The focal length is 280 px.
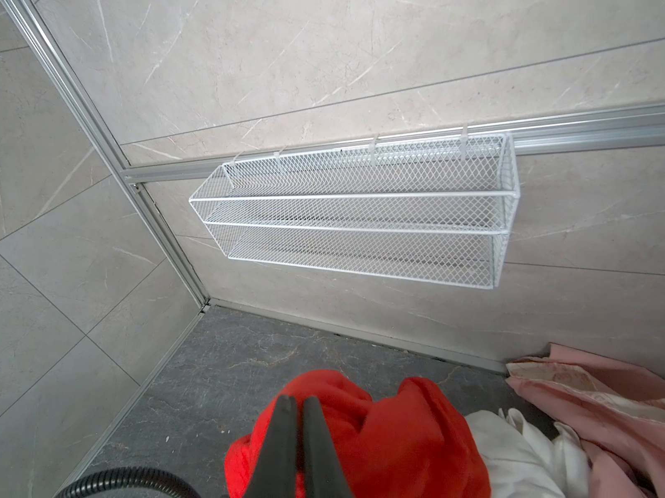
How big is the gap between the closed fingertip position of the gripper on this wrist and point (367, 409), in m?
0.03

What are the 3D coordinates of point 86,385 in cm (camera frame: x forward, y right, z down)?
(59.6, -58.4, 30.5)

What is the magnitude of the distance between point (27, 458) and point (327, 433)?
839 mm

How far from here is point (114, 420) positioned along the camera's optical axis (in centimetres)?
65.5

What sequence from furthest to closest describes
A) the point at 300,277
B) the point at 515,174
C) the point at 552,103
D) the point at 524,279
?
the point at 300,277
the point at 524,279
the point at 552,103
the point at 515,174

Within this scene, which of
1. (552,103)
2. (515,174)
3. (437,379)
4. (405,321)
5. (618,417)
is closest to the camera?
(515,174)

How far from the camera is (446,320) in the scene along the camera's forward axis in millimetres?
582

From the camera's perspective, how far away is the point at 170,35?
15.88 inches

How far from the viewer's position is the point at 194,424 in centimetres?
57.2

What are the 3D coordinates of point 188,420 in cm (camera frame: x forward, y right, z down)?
(58.1, -32.0, 35.4)

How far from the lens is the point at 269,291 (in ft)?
2.45

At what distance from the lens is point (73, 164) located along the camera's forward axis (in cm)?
54.7

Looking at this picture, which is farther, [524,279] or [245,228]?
[245,228]

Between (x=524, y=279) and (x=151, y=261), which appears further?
(x=151, y=261)

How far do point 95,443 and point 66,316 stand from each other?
12.17 inches

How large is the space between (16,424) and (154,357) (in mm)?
296

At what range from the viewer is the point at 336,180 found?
44.3 cm

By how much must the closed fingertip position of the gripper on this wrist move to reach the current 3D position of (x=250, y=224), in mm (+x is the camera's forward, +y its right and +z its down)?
(320, -115, -85)

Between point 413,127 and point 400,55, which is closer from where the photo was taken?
point 400,55

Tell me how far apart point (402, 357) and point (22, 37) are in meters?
0.96

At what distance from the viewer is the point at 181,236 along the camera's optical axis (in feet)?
2.44

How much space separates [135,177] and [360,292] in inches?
22.99

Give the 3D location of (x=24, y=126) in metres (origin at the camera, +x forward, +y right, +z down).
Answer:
(0.470, -0.598, -0.224)

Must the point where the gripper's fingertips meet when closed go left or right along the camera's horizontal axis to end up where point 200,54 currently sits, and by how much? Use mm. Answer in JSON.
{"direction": "left", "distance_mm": 192}

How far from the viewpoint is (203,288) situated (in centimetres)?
87.0

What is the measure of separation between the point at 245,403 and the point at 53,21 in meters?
0.79

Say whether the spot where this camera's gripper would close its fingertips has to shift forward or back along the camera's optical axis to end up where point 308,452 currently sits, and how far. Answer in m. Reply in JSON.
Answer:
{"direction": "back", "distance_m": 0.025}
